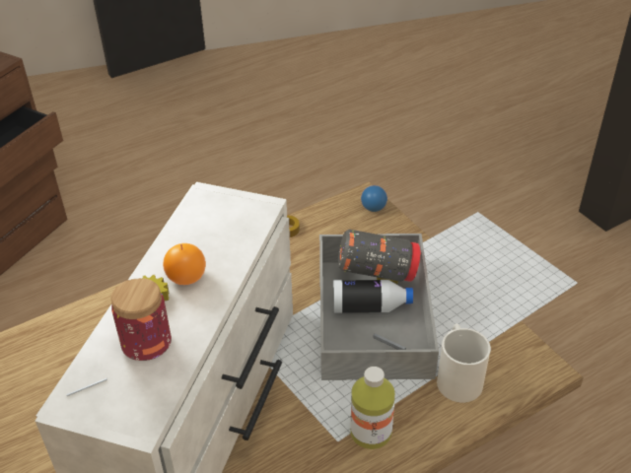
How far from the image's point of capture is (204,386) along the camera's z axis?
1.134m

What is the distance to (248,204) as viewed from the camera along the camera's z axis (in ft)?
4.524

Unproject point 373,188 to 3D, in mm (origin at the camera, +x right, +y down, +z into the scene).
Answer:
(123, -102, 1754)

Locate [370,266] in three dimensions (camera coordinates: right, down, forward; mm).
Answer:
(101, 55, 1513)

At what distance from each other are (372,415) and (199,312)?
1.040 feet

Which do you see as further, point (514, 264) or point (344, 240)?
point (514, 264)

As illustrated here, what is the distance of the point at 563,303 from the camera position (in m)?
2.463

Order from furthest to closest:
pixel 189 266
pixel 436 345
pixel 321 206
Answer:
pixel 321 206 > pixel 436 345 > pixel 189 266

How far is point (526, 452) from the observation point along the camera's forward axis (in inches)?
81.95

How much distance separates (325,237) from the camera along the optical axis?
1619 millimetres

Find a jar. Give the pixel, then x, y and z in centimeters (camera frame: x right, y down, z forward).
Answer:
(379,255), at (11.6, 3.5, 150.8)

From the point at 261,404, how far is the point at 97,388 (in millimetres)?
307

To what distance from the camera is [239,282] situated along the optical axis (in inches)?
48.93

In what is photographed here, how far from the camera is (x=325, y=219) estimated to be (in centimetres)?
176.9

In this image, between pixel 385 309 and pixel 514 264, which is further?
pixel 514 264

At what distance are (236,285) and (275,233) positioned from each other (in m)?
0.148

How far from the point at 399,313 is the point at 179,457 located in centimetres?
59.3

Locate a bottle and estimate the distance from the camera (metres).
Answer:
[369,296], 1.520 metres

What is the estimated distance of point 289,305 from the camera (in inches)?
59.07
